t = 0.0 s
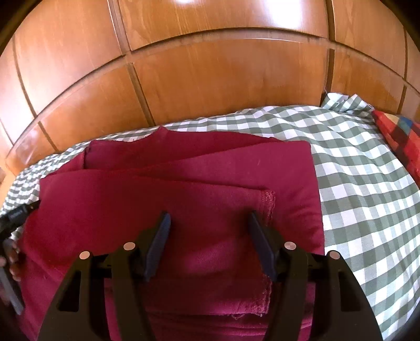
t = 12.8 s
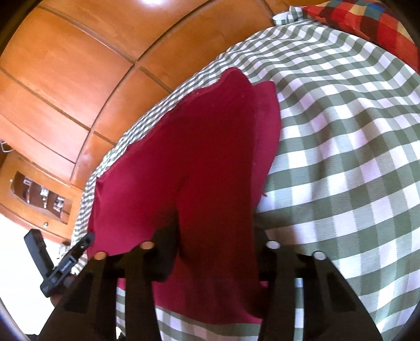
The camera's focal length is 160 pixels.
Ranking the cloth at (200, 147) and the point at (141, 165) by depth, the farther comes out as the point at (141, 165).
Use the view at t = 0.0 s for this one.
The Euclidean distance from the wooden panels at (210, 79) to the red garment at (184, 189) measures 0.225 m.
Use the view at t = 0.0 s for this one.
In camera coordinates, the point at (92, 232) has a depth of 0.110 m.
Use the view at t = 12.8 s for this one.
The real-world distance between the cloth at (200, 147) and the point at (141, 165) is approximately 0.113 m.
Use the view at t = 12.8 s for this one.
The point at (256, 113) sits 0.135 m from the camera.
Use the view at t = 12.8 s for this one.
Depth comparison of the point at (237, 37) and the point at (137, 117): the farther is the point at (137, 117).
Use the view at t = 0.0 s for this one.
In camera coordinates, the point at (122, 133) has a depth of 0.259 m.
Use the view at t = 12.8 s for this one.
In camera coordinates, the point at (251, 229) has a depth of 0.090 m.
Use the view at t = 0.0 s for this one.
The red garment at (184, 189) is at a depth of 0.120 m.
